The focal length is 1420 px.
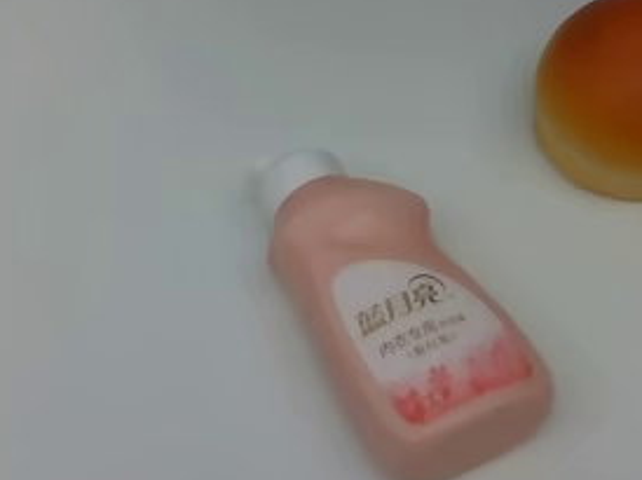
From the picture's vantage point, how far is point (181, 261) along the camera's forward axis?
0.463m

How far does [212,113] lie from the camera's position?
1.633 ft

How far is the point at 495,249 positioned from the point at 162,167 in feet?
0.380

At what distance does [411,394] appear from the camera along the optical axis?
15.69 inches

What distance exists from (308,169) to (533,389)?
0.356 feet

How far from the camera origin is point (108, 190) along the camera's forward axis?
478 mm

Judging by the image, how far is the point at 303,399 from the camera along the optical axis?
1.425ft

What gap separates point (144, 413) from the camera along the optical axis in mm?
430

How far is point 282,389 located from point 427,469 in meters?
0.056

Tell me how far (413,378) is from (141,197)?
0.126 m

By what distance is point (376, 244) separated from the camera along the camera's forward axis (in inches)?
17.13

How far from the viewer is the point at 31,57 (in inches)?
20.10

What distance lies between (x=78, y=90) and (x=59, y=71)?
0.011m

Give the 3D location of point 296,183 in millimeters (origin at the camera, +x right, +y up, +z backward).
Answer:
(-8, 18, -459)

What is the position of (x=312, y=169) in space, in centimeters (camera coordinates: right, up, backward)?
(-0.3, 2.3, -46.2)

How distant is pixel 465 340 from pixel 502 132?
0.111 m

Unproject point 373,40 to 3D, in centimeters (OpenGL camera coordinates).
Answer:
(1.9, 7.3, -51.9)

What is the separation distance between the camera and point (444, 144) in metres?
0.493
